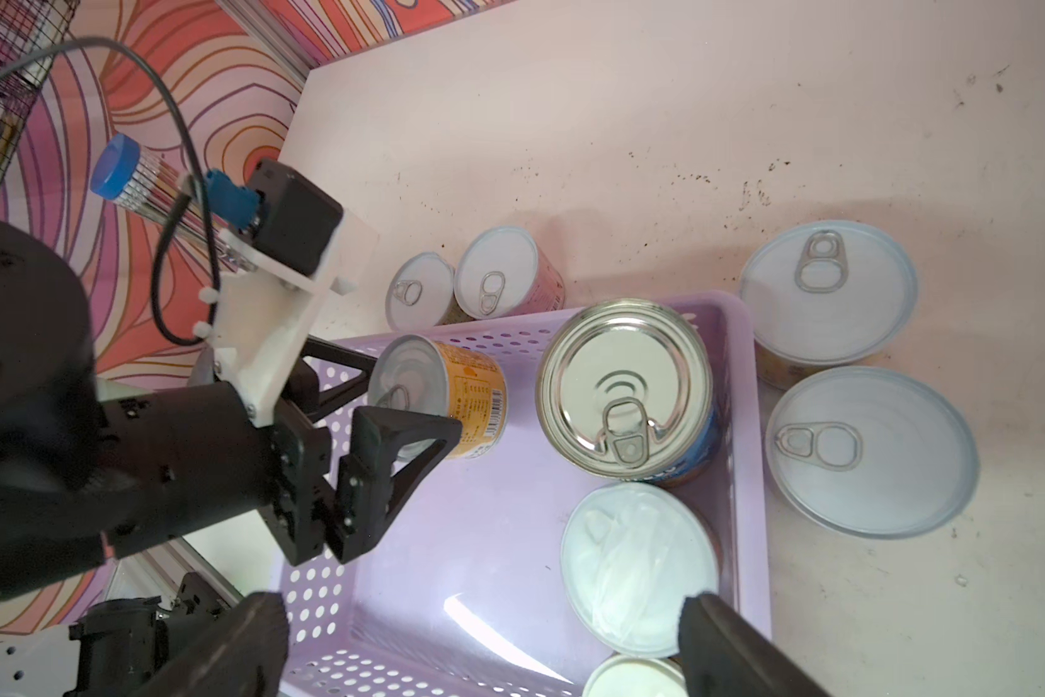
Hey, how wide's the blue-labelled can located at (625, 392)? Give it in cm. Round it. 9
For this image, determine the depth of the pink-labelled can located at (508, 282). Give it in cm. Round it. 33
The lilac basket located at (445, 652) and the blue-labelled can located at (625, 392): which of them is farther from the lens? lilac basket
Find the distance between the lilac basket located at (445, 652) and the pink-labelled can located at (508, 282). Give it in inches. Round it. 11
